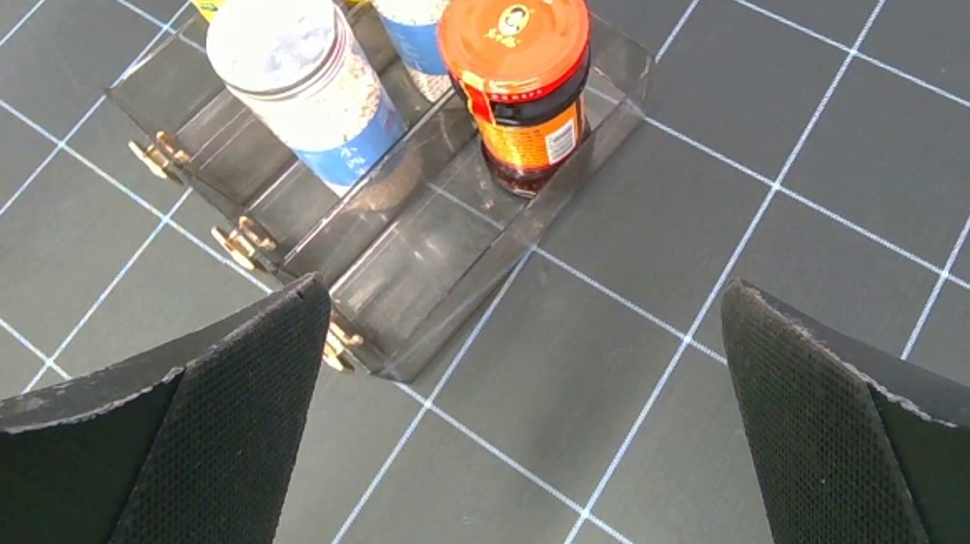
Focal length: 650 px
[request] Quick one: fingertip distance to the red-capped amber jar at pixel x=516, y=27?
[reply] 16.4 cm in a straight line.
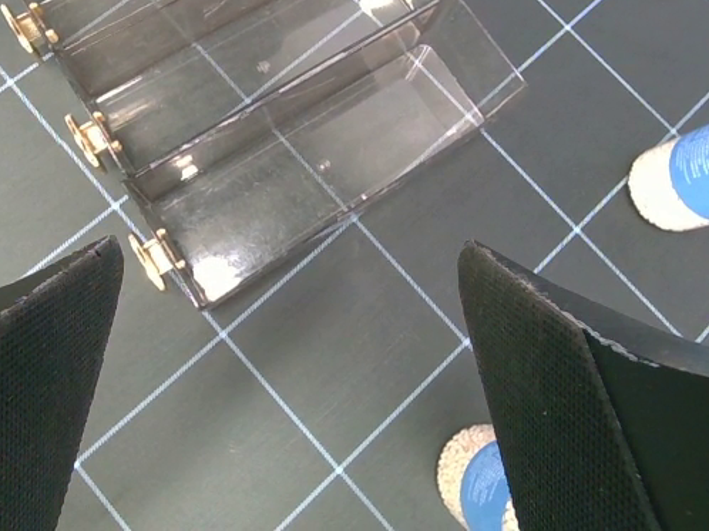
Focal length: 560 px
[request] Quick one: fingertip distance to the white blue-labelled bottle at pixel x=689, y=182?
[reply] 29.3 cm in a straight line.
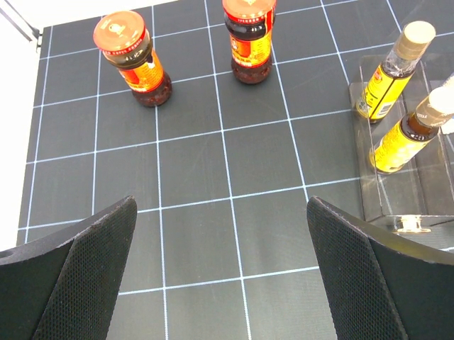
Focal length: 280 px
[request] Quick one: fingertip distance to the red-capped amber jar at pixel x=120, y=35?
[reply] 30.0 cm in a straight line.
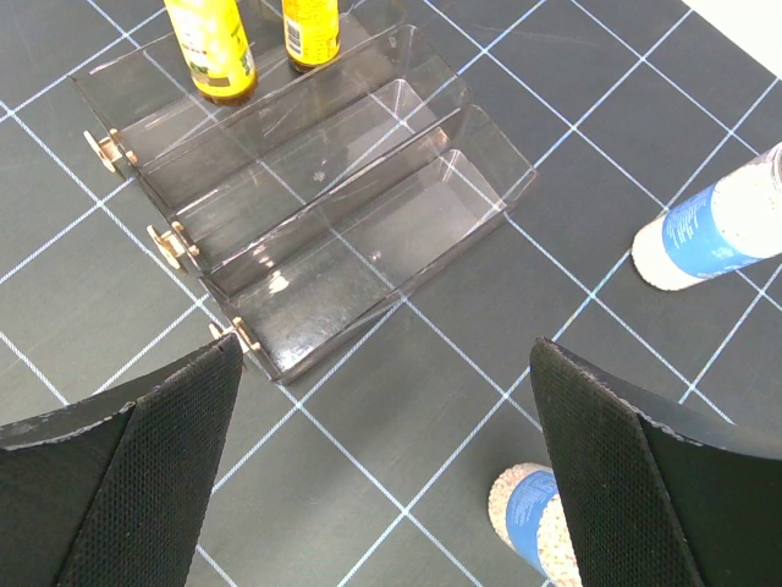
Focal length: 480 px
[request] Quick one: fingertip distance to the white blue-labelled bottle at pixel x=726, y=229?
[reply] 26.4 cm in a straight line.
